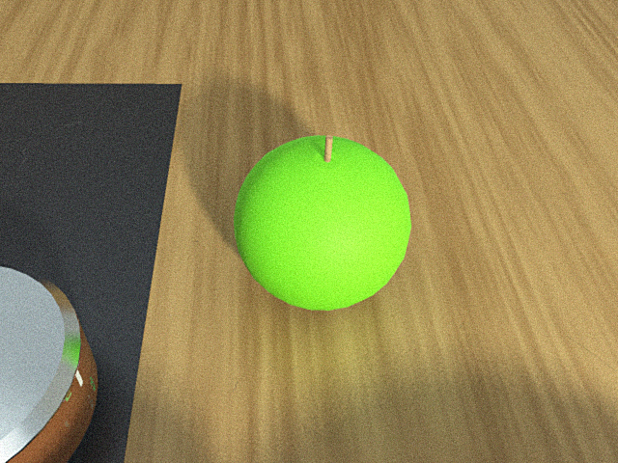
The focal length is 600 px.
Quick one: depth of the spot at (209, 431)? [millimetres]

About 207 mm.

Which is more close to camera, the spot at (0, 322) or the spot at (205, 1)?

It looks like the spot at (0, 322) is nearer.

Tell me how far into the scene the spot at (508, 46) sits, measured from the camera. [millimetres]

Close to 401 mm.

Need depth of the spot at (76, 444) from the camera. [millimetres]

195 mm or so.

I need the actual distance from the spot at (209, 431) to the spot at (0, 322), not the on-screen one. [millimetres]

Estimated: 78 mm.

